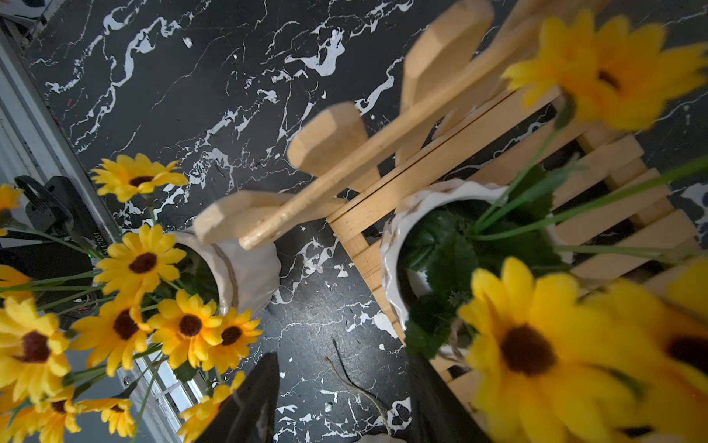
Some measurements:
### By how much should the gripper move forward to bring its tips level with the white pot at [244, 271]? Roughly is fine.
~10 cm

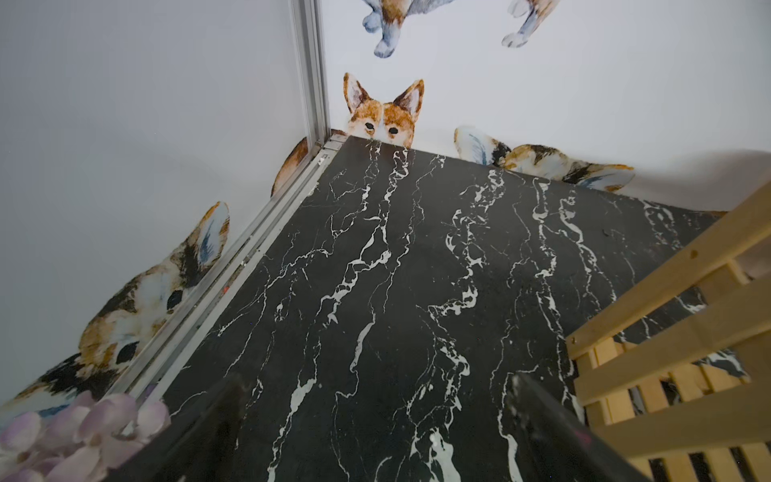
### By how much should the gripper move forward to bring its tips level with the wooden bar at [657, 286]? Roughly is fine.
~9 cm

